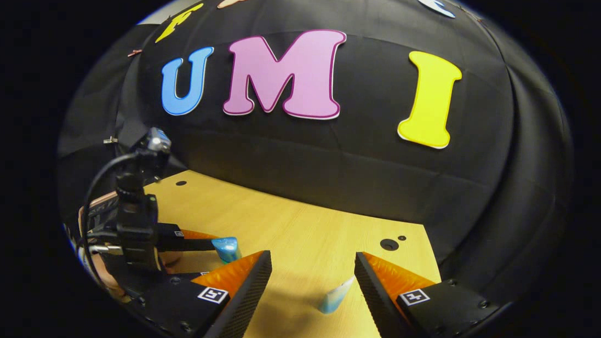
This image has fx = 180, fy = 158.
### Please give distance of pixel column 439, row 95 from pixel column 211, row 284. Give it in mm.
577 mm.

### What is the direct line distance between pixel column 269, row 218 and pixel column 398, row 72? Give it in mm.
596 mm.

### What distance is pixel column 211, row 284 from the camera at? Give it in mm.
76 mm.

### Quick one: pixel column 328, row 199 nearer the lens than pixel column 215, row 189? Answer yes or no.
Yes.

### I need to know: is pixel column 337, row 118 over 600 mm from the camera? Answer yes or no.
No.

